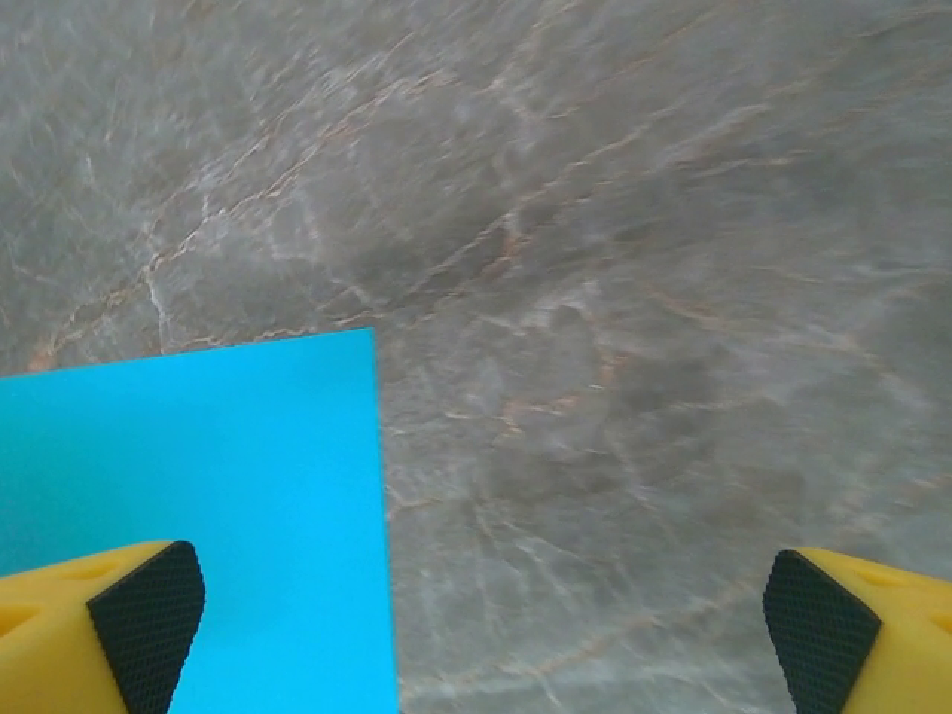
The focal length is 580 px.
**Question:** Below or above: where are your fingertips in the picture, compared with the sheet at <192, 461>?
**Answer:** below

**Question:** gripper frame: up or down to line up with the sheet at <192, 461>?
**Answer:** down

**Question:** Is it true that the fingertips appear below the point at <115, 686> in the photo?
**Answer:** no

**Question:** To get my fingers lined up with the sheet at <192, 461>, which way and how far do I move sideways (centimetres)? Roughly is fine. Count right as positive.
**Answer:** -10

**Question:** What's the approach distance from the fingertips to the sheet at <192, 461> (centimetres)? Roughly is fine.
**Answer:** 10

